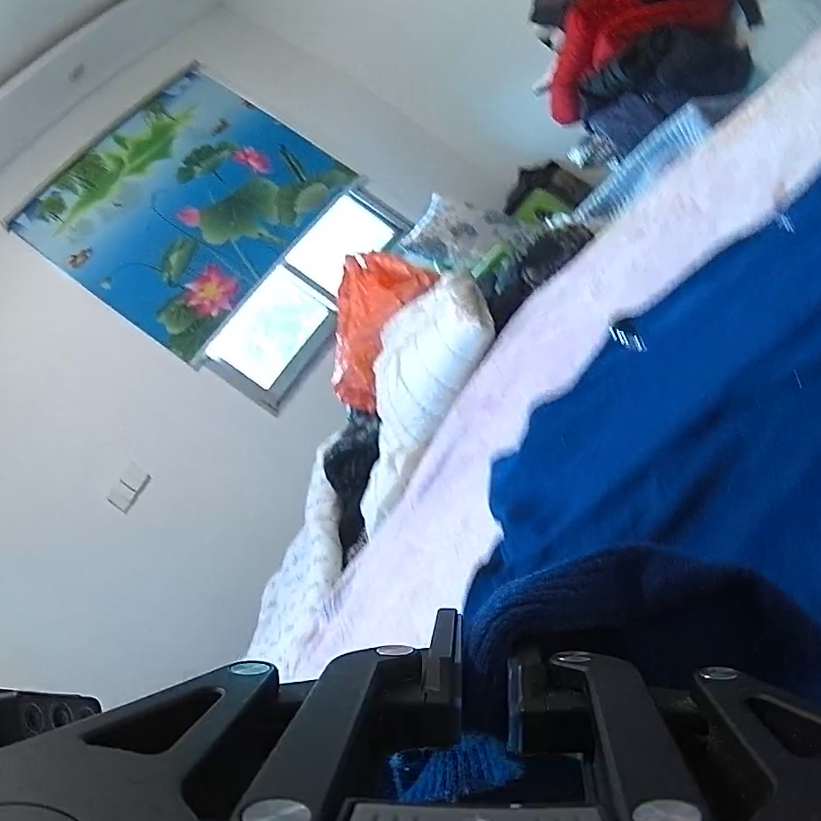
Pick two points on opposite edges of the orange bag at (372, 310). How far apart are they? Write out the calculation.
Physical size ≈ 35.6 cm
Edges: (333, 392), (398, 256)
Apparent size = √((398 − 333)² + (392 − 256)²) = 151 px
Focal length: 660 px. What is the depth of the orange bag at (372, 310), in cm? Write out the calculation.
Depth = focal length × physical size ÷ apparent size = 660 × 35.6 ÷ 151 = 155.6 cm
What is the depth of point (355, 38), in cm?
279.0
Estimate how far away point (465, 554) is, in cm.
61.1
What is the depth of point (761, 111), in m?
0.64
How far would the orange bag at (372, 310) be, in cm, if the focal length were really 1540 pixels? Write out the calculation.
Depth = focal length × physical size ÷ apparent size = 1540 × 35.6 ÷ 151 = 363.1 cm
